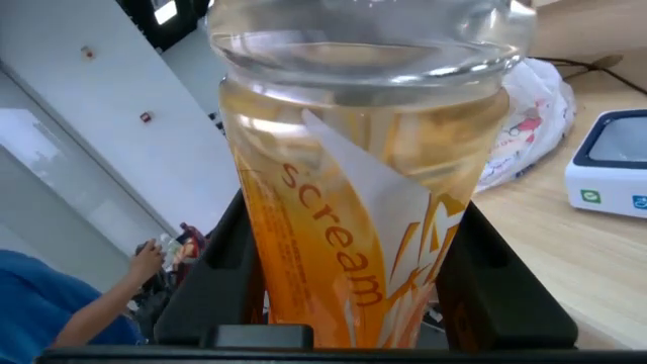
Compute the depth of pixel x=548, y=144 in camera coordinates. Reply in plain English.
The camera is 47.2 centimetres from pixel x=548, y=144.
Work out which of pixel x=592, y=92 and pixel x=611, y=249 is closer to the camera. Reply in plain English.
Going with pixel x=611, y=249.
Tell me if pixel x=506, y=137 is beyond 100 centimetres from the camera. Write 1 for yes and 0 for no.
0
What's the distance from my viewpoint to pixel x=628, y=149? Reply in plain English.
About 34.0 centimetres.
